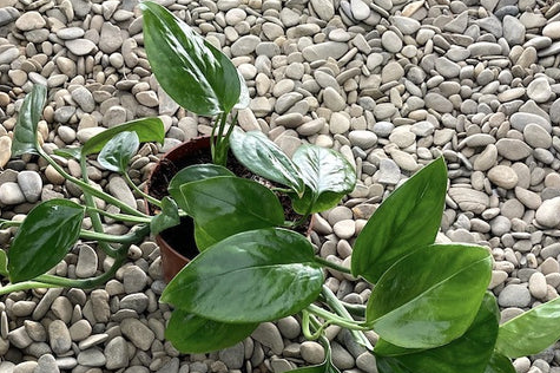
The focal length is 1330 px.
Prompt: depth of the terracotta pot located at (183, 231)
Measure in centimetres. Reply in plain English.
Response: The depth is 113.3 centimeters.

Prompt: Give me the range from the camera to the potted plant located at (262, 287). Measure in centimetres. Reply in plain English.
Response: Roughly 92.6 centimeters from the viewpoint.

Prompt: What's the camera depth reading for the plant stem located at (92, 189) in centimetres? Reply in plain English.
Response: That's 109.9 centimeters.

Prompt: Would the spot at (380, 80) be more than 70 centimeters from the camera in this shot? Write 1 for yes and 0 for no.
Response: 1

